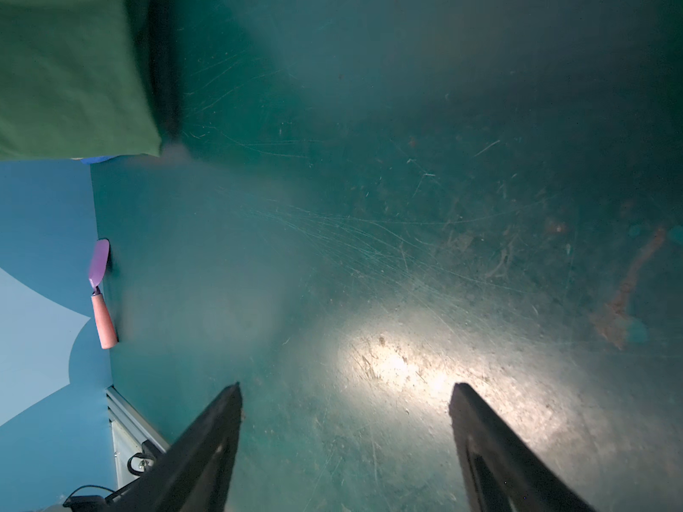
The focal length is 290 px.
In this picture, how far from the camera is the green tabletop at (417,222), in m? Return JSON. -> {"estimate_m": 0.192}
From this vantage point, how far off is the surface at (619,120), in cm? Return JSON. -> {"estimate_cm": 13.2}
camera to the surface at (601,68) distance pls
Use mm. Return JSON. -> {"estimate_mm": 132}
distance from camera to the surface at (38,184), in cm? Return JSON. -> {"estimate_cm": 51.1}
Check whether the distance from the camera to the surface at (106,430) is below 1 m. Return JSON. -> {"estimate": true}
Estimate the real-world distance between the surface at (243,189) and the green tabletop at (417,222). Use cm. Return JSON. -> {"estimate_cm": 18.5}
